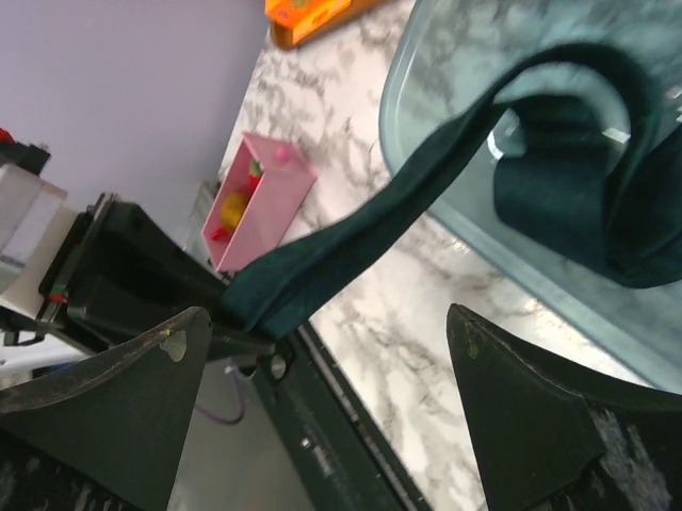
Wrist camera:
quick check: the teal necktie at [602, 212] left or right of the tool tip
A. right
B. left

A. right

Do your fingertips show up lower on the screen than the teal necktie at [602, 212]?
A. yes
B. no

A. yes

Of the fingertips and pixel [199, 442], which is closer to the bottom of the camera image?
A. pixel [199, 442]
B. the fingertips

A. pixel [199, 442]

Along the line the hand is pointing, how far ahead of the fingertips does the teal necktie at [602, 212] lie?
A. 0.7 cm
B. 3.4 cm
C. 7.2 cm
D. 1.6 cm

C. 7.2 cm

